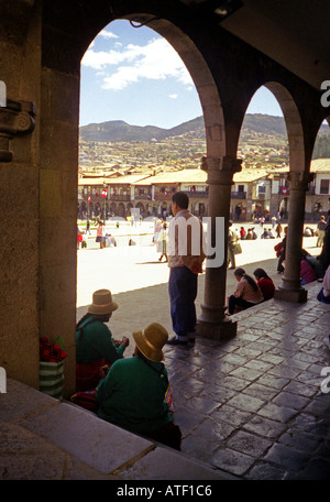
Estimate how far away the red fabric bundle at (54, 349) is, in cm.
284.6
